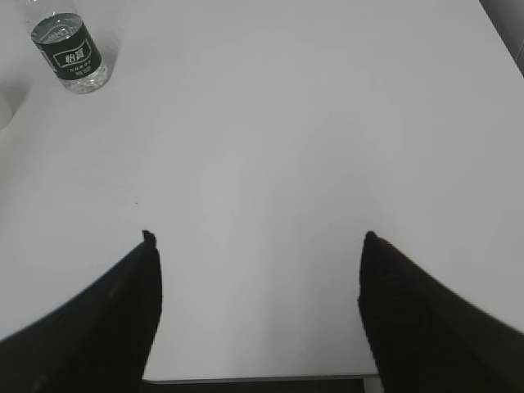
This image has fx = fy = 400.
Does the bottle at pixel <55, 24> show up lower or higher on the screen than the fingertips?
higher
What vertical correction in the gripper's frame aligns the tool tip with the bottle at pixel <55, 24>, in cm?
4.5 up
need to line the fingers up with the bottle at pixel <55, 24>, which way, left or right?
left
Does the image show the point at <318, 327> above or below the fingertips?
below
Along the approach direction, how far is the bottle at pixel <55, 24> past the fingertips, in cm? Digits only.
38.9
